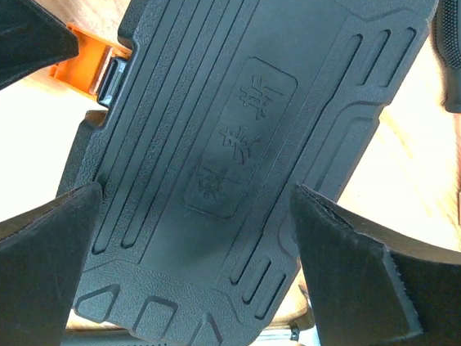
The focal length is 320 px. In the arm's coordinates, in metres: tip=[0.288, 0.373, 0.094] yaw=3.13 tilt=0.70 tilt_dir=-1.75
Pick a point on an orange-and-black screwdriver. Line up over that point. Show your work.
Orange-and-black screwdriver: at (454, 13)
Spot straight below the gripper: (192, 187)
Error right in the picture ≈ 0.173 m
Error up in the picture ≈ 0.097 m
Picture right, in the arm's axes = (cos(yaw), sin(yaw)) = (cos(3.13), sin(3.13)) = (-1.000, 0.012)
Picture up, in the arm's axes = (-sin(yaw), cos(yaw)) = (-0.012, -1.000)
Move = error right × picture right + error up × picture up = 0.173 × (-1.000, 0.012) + 0.097 × (-0.012, -1.000) = (-0.174, -0.095) m
Goal = tip + move = (0.288, 0.373) + (-0.174, -0.095) = (0.114, 0.278) m
Length of the move = √((-0.174)² + (-0.095)²) = 0.198 m
Lined up already (within 0.02 m)? 0.198 ≥ 0.02, so no
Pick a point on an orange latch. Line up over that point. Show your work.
Orange latch: at (82, 72)
Spot straight below the gripper: (192, 187)
Error right in the picture ≈ -0.062 m
Error up in the picture ≈ 0.057 m
Picture right, in the arm's axes = (cos(yaw), sin(yaw)) = (cos(3.13), sin(3.13)) = (-1.000, 0.012)
Picture up, in the arm's axes = (-sin(yaw), cos(yaw)) = (-0.012, -1.000)
Move = error right × picture right + error up × picture up = -0.062 × (-1.000, 0.012) + 0.057 × (-0.012, -1.000) = (0.061, -0.058) m
Goal = tip + move = (0.288, 0.373) + (0.061, -0.058) = (0.349, 0.315) m
Length of the move = √(0.061² + (-0.058)²) = 0.084 m
Lined up already (within 0.02 m)? 0.084 ≥ 0.02, so no
